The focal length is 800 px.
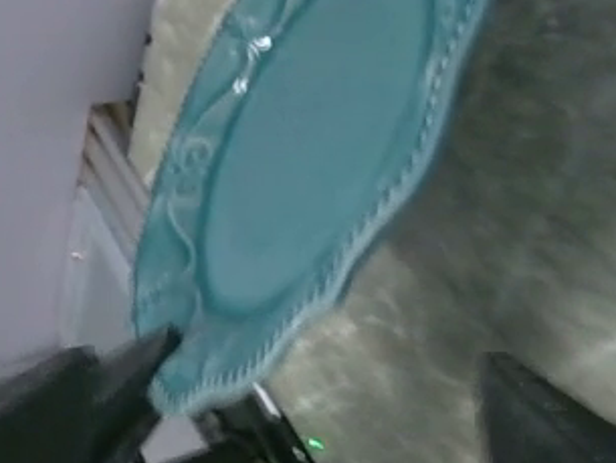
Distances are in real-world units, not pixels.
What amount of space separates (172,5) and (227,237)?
0.224 m

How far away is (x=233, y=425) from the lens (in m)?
0.476

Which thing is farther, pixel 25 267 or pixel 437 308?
pixel 25 267

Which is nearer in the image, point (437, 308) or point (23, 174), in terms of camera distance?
point (437, 308)

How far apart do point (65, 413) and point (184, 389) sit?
0.368 feet

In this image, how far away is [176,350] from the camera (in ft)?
0.873

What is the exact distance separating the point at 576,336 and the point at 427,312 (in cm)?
7.5

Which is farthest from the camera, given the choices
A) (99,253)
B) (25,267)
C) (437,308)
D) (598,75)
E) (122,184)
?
(25,267)

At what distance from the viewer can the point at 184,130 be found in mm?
341

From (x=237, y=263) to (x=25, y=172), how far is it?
14.34 inches

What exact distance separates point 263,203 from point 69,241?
1.390 ft

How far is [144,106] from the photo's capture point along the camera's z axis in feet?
1.728

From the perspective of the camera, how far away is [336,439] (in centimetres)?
40.9

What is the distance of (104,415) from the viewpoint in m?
0.250

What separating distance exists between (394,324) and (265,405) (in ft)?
0.447

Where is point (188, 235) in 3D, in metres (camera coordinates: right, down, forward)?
(-0.047, 0.002, 0.317)

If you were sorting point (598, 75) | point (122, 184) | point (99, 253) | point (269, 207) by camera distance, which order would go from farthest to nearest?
point (99, 253) → point (122, 184) → point (269, 207) → point (598, 75)

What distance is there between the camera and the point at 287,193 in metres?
0.276

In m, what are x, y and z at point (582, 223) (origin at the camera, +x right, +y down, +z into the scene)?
(0.092, -0.003, 0.266)

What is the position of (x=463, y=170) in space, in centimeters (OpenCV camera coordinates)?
(6.0, -2.3, 30.6)

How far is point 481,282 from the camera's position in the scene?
308mm

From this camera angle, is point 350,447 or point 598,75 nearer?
point 598,75

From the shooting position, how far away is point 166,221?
0.325 meters
